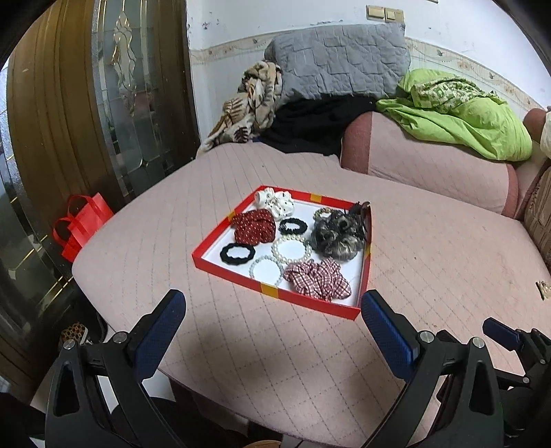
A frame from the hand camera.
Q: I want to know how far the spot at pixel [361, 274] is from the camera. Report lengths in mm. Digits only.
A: 312
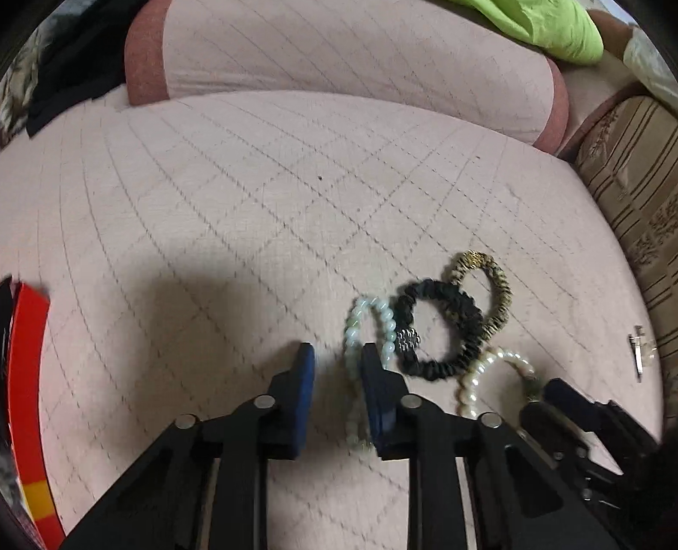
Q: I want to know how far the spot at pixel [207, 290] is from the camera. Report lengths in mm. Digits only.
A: 126
